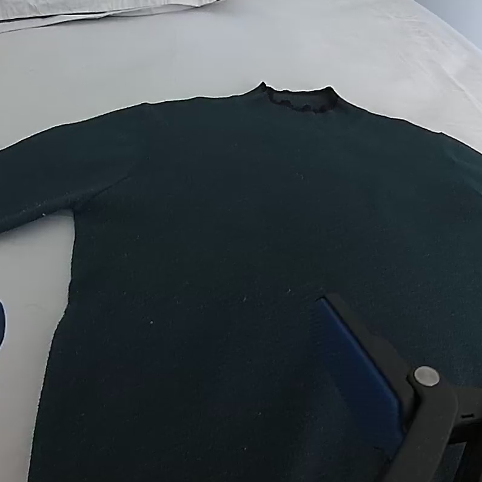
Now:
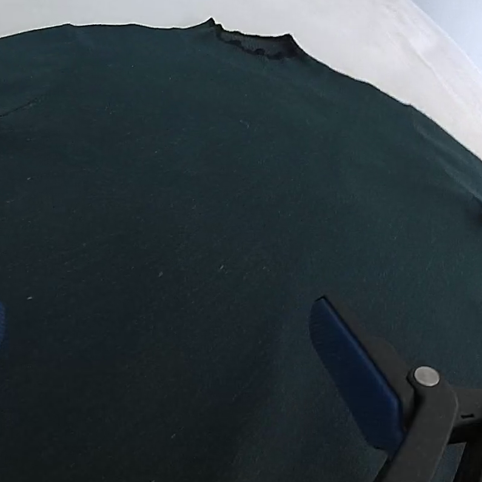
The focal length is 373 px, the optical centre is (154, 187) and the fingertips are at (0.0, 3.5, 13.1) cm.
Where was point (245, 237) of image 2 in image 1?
[303, 270]
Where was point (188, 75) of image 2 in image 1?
[249, 140]
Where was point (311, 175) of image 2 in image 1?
[354, 212]
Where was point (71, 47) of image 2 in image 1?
[150, 124]
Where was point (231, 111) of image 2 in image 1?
[286, 168]
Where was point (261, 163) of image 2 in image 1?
[313, 209]
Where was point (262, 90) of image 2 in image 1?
[310, 145]
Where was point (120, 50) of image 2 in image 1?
[190, 123]
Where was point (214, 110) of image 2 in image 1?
[273, 169]
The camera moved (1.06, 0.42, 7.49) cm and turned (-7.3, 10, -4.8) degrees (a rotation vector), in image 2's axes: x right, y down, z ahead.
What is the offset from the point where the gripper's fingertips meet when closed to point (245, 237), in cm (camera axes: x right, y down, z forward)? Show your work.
Match in image 1: (303, 270)
Lens distortion: too large to triangulate
Estimated depth ~ 22.0 cm
Right of the camera ~ 5.5 cm
Down from the camera ~ 3.1 cm
From the fingertips = (right, down, depth) - fingertips = (5.5, 3.1, 22.0) - (0.0, 3.5, 13.1) = (5.5, -0.4, 8.9) cm
Between the fingers? no
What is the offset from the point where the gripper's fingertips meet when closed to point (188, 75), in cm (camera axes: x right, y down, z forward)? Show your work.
Match in image 1: (249, 140)
Lens distortion: too large to triangulate
Estimated depth ~ 31.2 cm
Right of the camera ~ 3.0 cm
Down from the camera ~ -9.7 cm
From the fingertips = (right, down, depth) - fingertips = (3.0, -9.7, 31.2) - (0.0, 3.5, 13.1) = (3.0, -13.2, 18.1) cm
Between the fingers? no
